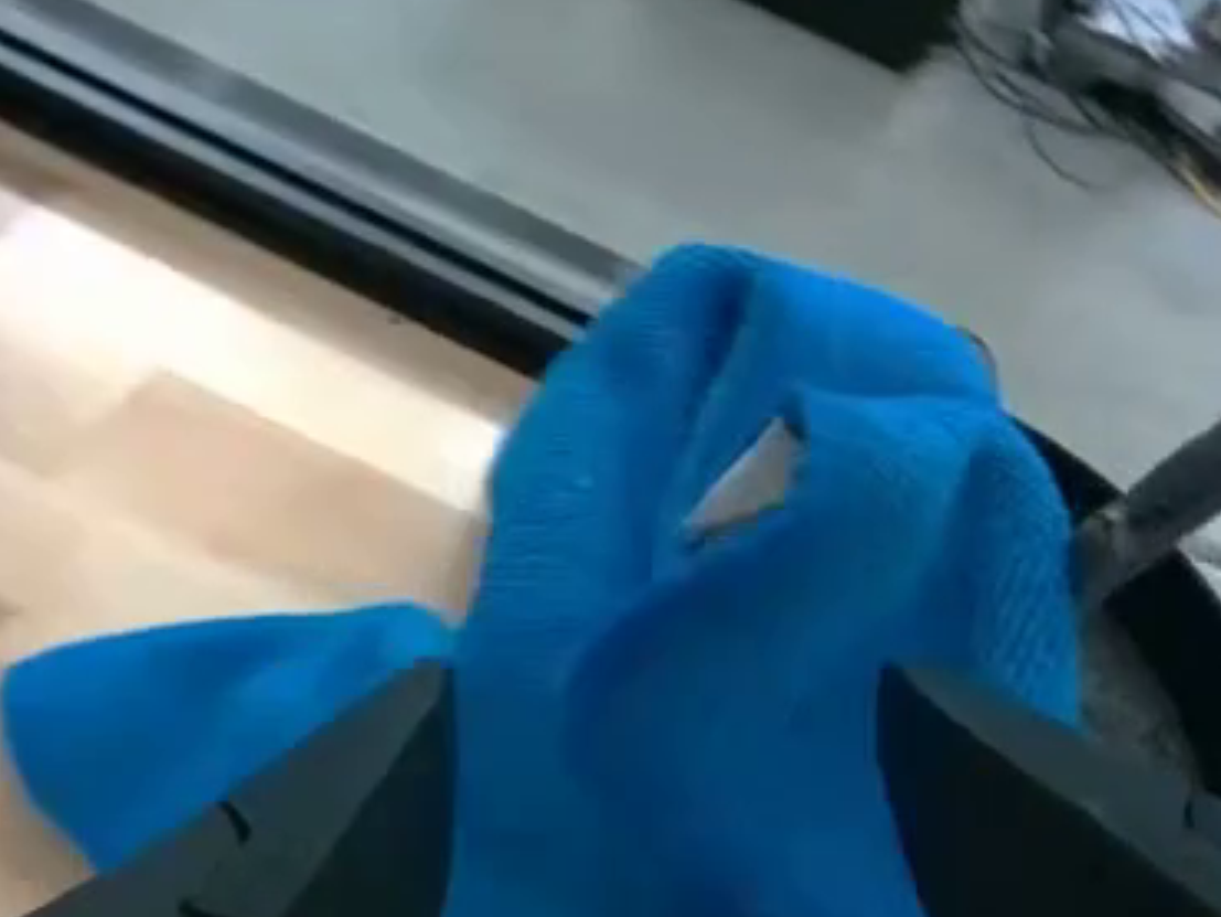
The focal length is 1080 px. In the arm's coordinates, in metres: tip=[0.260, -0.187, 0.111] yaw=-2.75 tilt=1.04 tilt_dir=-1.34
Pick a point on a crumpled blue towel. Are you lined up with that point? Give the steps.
Crumpled blue towel: at (749, 557)
Where the gripper would land if it went straight down: (615, 814)
Offset right in the image: about 0.006 m
Offset up in the image: about 0.018 m
Image right, in the arm's axes = (cos(yaw), sin(yaw)) = (cos(-2.75), sin(-2.75)) = (-0.924, -0.382)
Image up, in the arm's axes = (-sin(yaw), cos(yaw)) = (0.382, -0.924)
Move = offset right * image right + offset up * image up = 0.006 * (-0.924, -0.382) + 0.018 * (0.382, -0.924) = (0.001, -0.019) m
New position = tip + move = (0.260, -0.187) + (0.001, -0.019) = (0.261, -0.206) m
Length of the move = sqrt(0.001^2 + (-0.019)^2) = 0.019 m
Lined up (within 0.02 m)? 0.019 < 0.02, so yes
